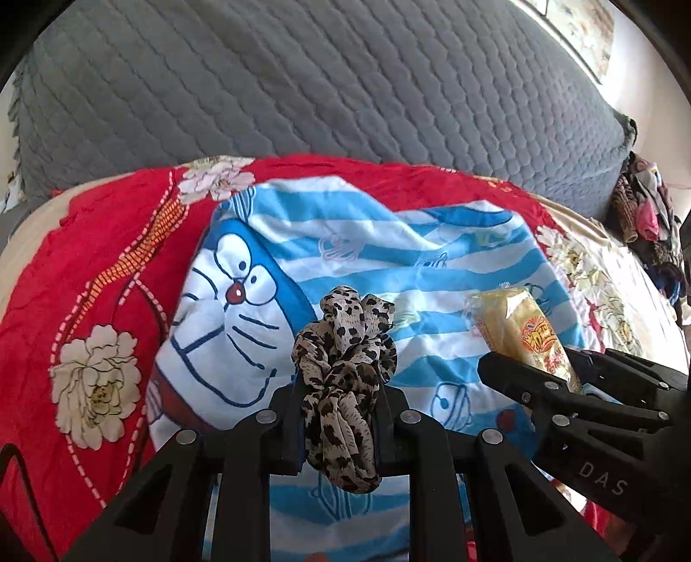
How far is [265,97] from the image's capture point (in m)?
0.325

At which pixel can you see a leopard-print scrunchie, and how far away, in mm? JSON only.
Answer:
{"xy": [346, 363], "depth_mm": 93}

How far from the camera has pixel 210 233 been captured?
168 mm

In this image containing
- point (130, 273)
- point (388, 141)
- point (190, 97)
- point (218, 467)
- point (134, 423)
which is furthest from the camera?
point (388, 141)

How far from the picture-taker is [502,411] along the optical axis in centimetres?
15.2

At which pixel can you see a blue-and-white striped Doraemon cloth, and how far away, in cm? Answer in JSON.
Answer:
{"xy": [389, 260], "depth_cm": 21.5}

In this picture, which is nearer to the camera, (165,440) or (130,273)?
(165,440)

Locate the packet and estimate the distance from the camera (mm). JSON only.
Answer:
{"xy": [523, 329], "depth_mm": 114}

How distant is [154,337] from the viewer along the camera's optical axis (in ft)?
0.486

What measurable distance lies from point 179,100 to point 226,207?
323 millimetres

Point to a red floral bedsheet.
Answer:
(87, 281)

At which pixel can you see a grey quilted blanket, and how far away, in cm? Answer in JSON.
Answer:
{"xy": [302, 78], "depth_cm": 31.7}

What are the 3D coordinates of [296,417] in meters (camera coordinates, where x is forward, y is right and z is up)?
(0.079, -0.014, -0.039)

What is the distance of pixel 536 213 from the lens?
1.167 ft

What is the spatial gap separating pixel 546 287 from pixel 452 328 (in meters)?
0.105

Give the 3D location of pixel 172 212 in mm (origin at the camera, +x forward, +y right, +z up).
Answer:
(227, -175, 86)

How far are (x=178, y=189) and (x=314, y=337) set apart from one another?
27.6 centimetres

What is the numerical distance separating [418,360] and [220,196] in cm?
25.3

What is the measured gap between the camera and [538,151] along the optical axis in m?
0.494

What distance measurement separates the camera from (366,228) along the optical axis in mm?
190

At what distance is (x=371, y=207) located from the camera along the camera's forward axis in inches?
7.40

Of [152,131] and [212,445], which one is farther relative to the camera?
[152,131]
